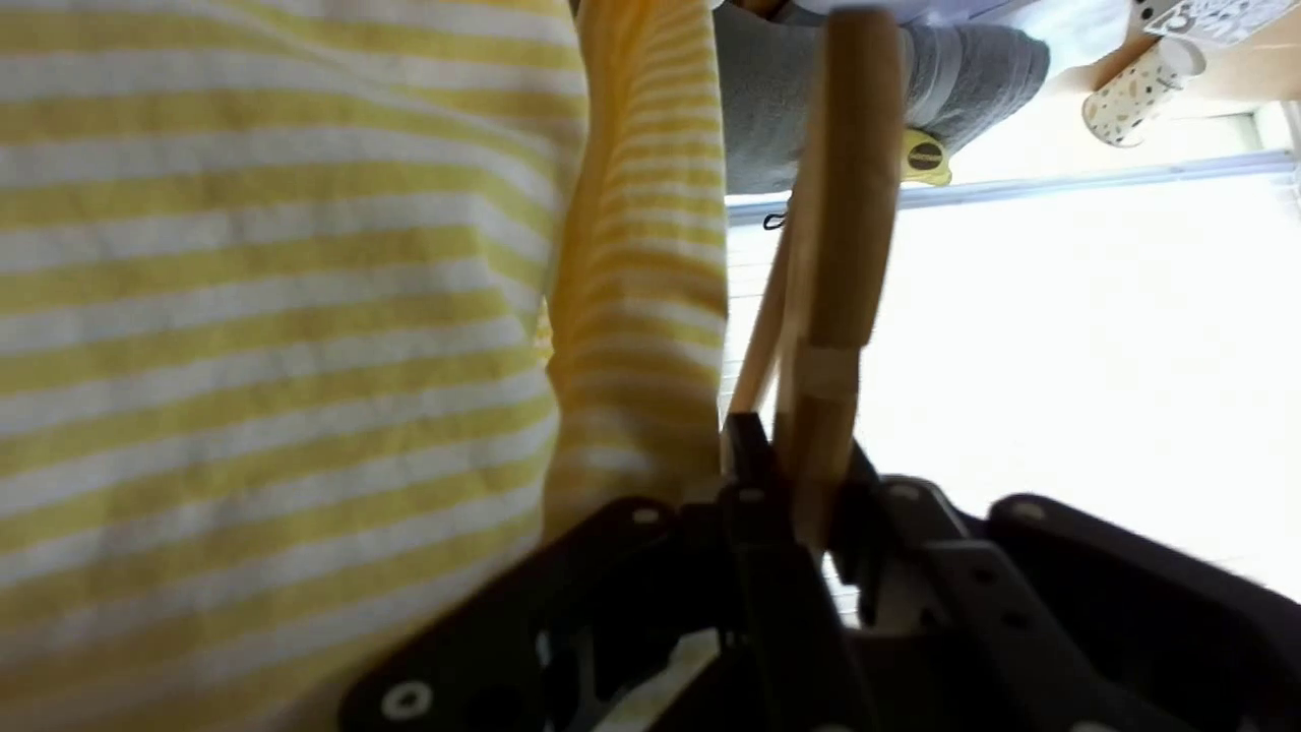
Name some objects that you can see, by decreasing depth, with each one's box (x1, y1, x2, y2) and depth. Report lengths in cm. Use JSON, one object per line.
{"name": "patterned paper cup", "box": [1082, 38, 1206, 147], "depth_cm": 88.1}
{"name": "yellow tape measure", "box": [902, 129, 952, 186], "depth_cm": 77.2}
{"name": "gray fabric", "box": [714, 3, 1049, 193], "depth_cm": 71.8}

